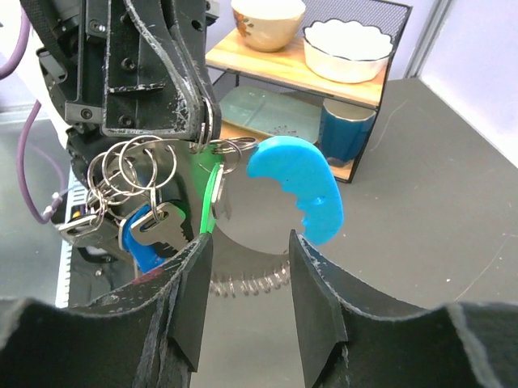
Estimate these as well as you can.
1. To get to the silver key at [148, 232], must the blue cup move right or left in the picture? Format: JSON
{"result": "left"}
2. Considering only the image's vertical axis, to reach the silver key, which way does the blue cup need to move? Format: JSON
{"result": "down"}
